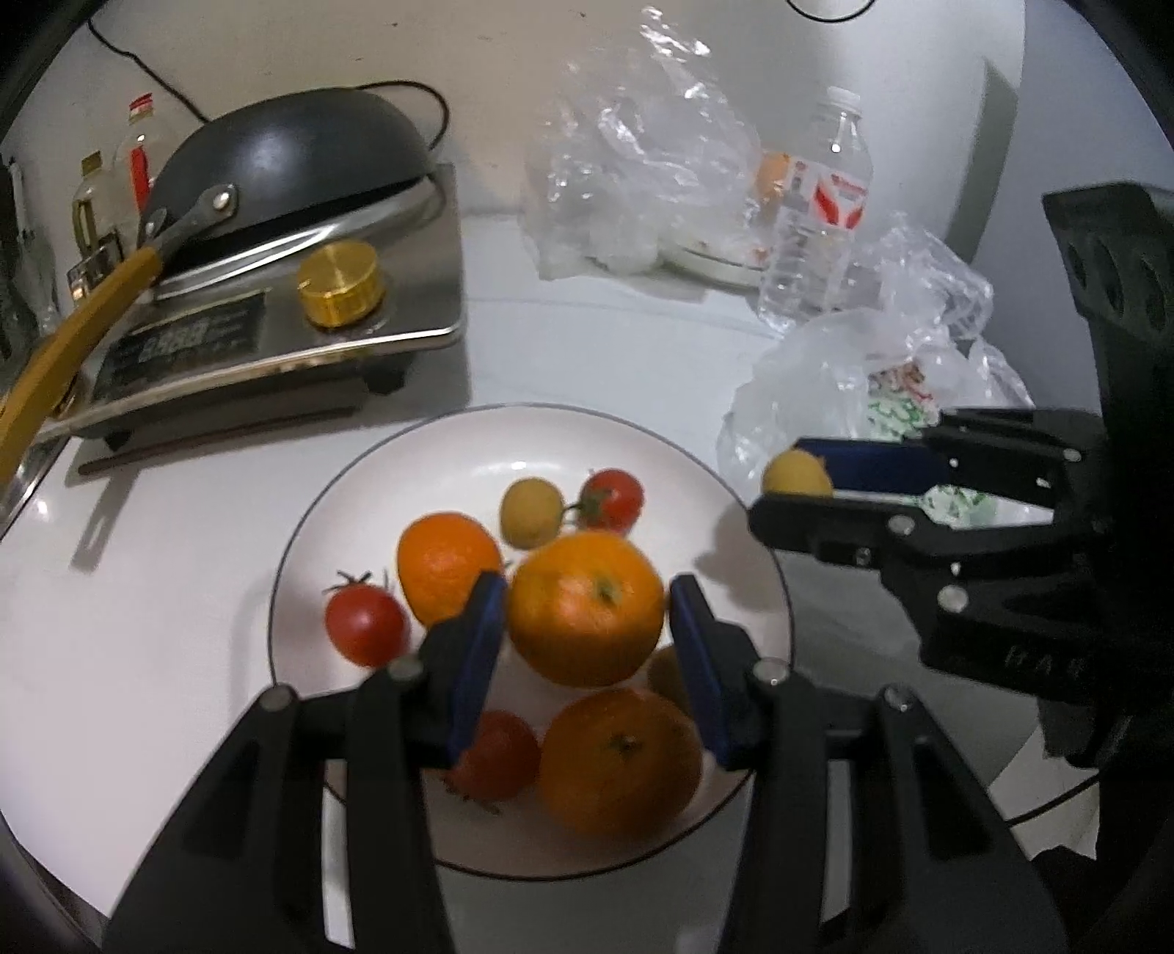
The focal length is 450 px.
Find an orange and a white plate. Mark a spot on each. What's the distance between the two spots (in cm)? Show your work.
Orange: at (585, 604), depth ≈ 10.3 cm
White plate: at (458, 461), depth ≈ 18.5 cm
Offset in the image plane ≈ 6.4 cm
Depth offset = 18.5 − 10.3 = 8.2 cm
Total distance = √(offset in the image plane² + depth offset²) = √(6.4² + 8.2²) = 10.4 cm
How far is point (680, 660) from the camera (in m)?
0.100
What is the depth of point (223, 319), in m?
0.163
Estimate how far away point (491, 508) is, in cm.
18.3
